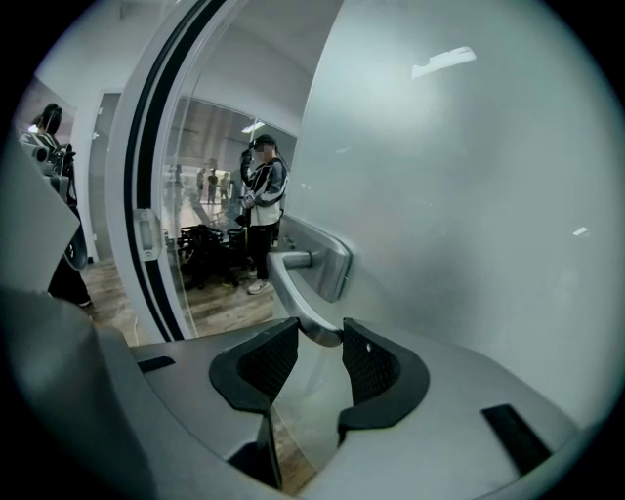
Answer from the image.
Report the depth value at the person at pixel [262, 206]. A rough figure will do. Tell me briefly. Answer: Roughly 1196 mm.
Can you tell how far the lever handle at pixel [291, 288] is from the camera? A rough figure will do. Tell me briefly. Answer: It's 118 mm away.
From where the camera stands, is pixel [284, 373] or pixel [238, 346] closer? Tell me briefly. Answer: Pixel [238, 346] sits closer.
